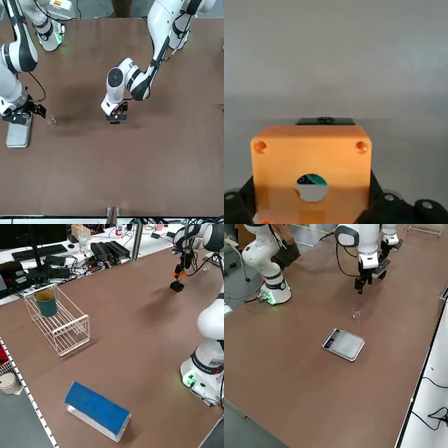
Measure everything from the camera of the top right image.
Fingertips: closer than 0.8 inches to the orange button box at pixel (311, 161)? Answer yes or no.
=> no
